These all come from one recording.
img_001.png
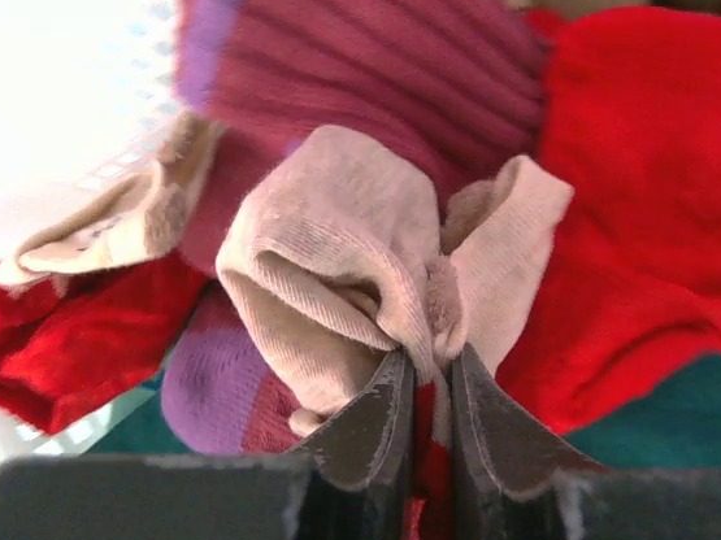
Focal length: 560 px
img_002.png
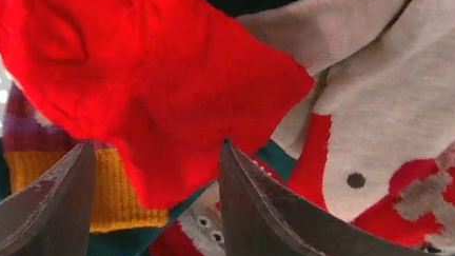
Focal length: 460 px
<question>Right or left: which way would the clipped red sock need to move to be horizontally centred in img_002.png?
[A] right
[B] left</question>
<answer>[A]</answer>
